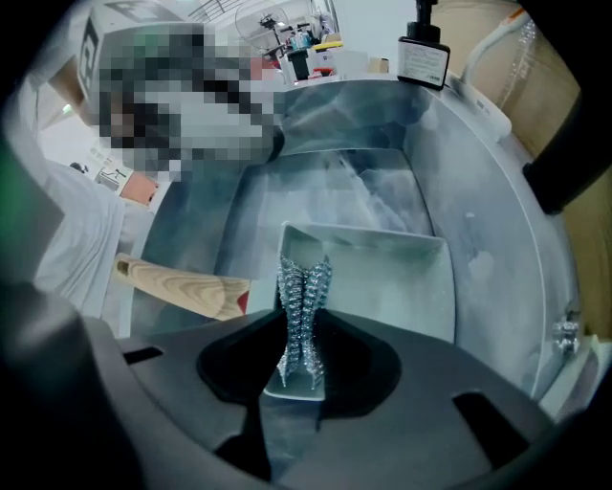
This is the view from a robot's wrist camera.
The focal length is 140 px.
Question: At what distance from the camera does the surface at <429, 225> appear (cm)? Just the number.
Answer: 17.4

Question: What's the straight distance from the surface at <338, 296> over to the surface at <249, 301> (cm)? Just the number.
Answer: 9.8

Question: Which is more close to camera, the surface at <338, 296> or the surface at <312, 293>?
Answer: surface at <312, 293>

